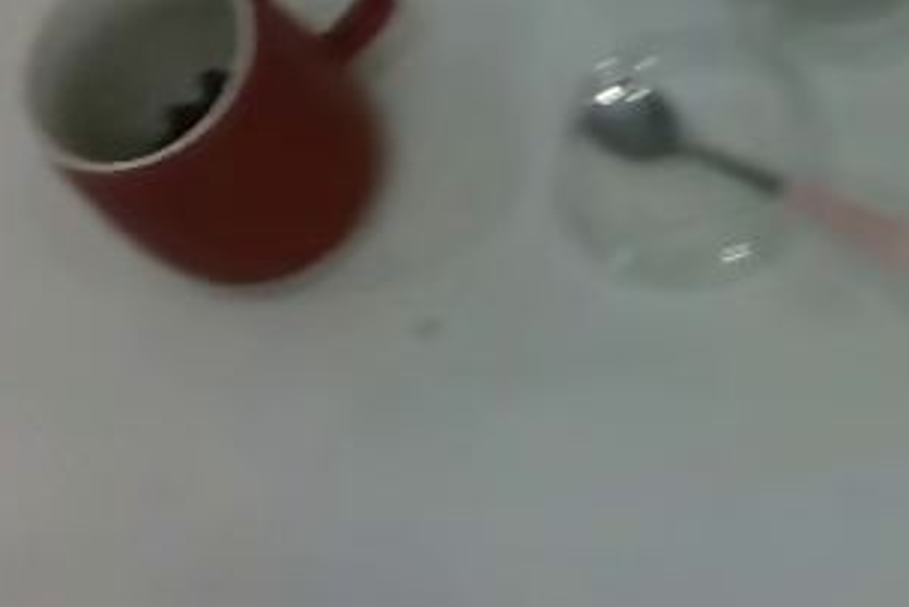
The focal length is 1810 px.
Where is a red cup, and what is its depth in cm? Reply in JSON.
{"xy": [246, 198], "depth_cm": 55.9}
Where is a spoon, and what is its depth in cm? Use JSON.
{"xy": [623, 118], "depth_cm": 58.9}
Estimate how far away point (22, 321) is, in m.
0.628
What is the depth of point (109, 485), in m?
0.593
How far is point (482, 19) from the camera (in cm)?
62.3
